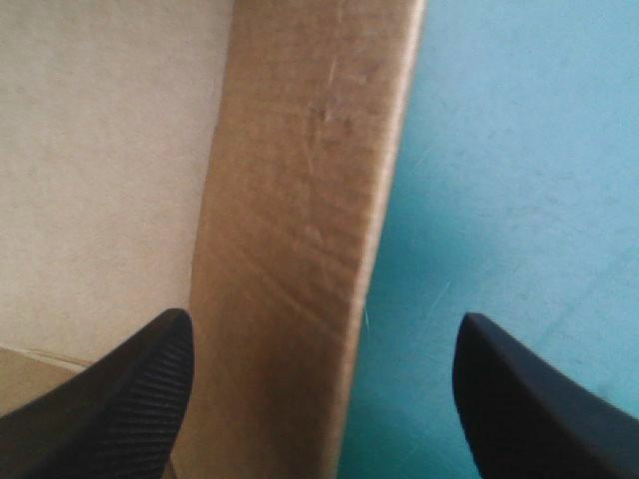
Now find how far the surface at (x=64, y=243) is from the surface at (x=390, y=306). Around 5.7 in.
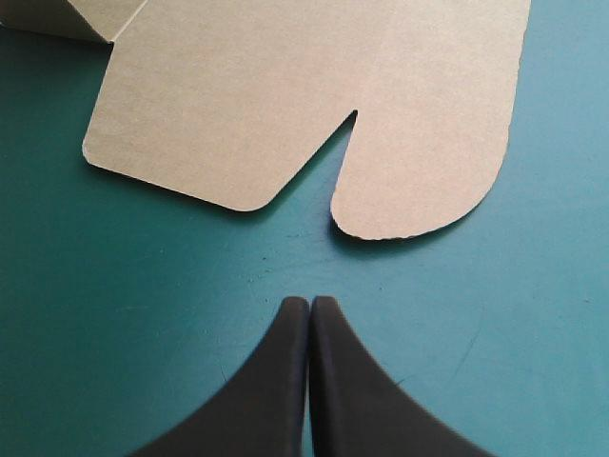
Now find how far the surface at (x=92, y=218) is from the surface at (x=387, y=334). Around 6.9 in.
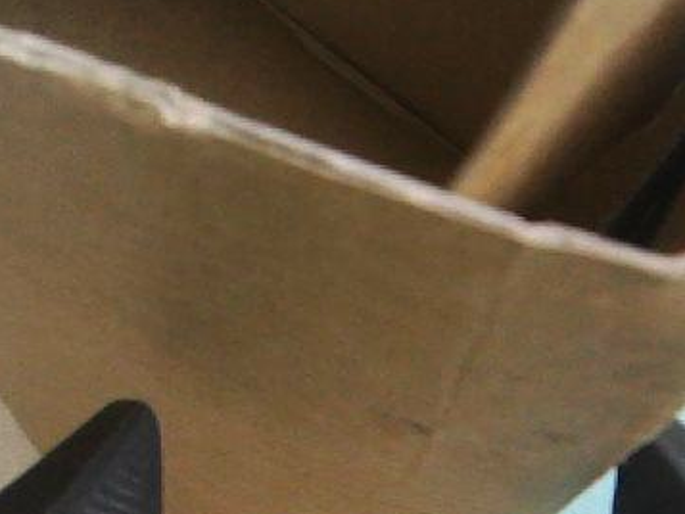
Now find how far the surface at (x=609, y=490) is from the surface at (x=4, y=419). Around 6.1 in.
